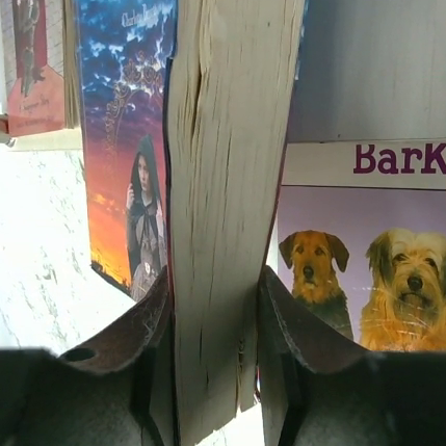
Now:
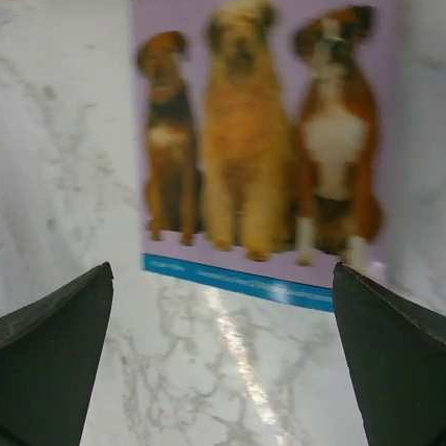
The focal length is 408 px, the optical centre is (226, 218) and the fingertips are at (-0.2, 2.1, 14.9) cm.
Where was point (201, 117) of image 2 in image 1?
[357, 336]
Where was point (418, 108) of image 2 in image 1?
out of view
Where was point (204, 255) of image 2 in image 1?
out of view
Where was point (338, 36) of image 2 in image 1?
out of view
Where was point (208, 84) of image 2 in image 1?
[367, 304]
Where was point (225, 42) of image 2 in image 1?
[396, 272]
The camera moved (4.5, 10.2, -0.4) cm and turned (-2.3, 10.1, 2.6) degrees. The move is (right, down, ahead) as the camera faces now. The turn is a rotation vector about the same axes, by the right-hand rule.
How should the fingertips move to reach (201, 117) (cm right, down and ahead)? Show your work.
In image 1: (357, 336)
Lens distortion: small
Corrected for the turn = (357, 336) rotated by (2.3, -10.1, -2.6) degrees = (285, 310)
Shift in y = 310 - 117 = 193 px
Pixels from centre = 310 - 218 = 92 px
Depth = (focal length * move down - pixels from centre * move ahead) / shift = (408 * 10.2 - 92 * (-0.4)) / 193 = (4161.6 - (-36.8)) / 193 = 4198.4 / 193 = 21.8 cm
Right of the camera = (x - centre x) * depth / focal length = (201 - 226) * 21.8 / 408 = -1.3 cm
Down from the camera = (y - centre y) * depth / focal length = (117 - 218) * 21.8 / 408 = -5.4 cm
Offset = (right, down, depth) - fingertips = (-1.3, -5.4, 21.8) - (-0.2, 2.1, 14.9) = (-1.1, -7.5, 6.9) cm
Would closing now pinch that exact spot? no
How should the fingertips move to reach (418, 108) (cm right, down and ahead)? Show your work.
In image 1: out of view, so can't triangulate
Depth: about 16.7 cm
Right of the camera = (x - centre x) * depth / focal length = (418 - 226) * 16.7 / 408 = 7.9 cm
Down from the camera = (y - centre y) * depth / focal length = (108 - 218) * 16.7 / 408 = -4.5 cm
Offset = (right, down, depth) - fingertips = (7.9, -4.5, 16.7) - (-0.2, 2.1, 14.9) = (8.1, -6.6, 1.8) cm
Would closing now pinch that exact spot? no
